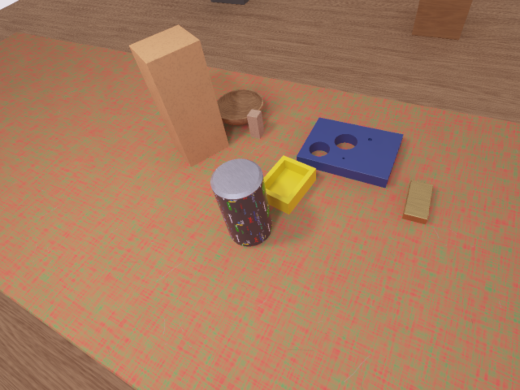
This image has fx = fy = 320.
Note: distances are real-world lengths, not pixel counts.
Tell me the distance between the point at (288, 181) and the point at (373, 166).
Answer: Approximately 5.4 inches
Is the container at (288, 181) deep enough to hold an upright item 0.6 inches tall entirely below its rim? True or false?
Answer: True
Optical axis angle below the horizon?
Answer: Approximately 51 deg
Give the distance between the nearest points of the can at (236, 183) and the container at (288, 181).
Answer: Approximately 0.7 inches
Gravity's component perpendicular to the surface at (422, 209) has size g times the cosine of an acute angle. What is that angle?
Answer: Approximately 0 deg
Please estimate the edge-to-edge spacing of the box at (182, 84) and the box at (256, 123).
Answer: Approximately 1.8 inches
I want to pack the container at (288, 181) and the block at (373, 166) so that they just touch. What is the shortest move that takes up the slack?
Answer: Approximately 0.6 inches
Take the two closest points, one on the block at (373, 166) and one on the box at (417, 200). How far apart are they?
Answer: Approximately 1.2 inches
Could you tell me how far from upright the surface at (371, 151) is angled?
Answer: Approximately 90 deg
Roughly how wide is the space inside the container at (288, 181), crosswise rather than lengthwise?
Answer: Approximately 1.8 inches
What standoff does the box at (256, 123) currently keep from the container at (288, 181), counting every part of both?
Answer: Approximately 3.5 inches
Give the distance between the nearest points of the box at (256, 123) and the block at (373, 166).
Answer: Approximately 3.6 inches
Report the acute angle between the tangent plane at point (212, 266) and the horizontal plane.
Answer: Approximately 0 deg
